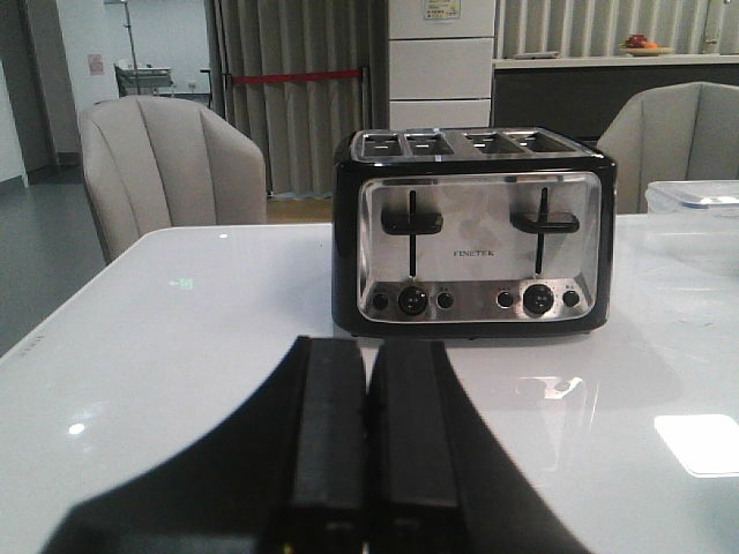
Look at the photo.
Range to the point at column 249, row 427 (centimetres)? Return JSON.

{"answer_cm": 8.1}

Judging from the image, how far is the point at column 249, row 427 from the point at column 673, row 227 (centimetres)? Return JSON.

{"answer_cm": 81.1}

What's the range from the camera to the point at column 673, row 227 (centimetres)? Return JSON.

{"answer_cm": 76.8}

